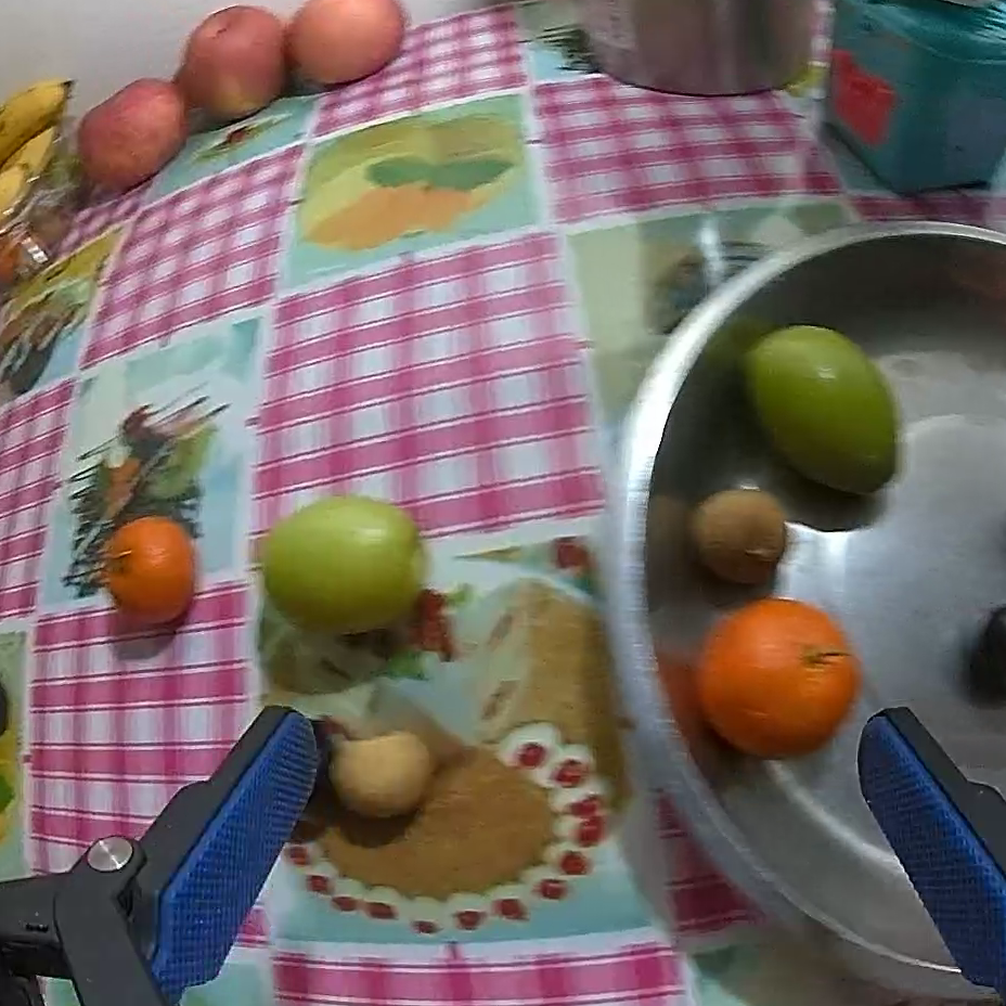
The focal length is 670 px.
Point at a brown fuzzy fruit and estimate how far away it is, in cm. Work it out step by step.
Position in the image: (738, 532)
Opposite edges: (732, 489), (747, 587)
Size in the image = √((747 - 732)² + (587 - 489)²) = 99 px
Actual size ≈ 2.7 cm
Depth = focal length · actual size / size in the image = 670 · 2.7 / 99 = 18.3 cm
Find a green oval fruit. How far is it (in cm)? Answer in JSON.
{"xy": [825, 408], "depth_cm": 17.1}
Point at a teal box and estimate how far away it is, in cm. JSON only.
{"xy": [933, 93], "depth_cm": 18.7}
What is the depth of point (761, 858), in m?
0.132
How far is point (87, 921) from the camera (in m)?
0.050
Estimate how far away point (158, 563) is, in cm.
18.6
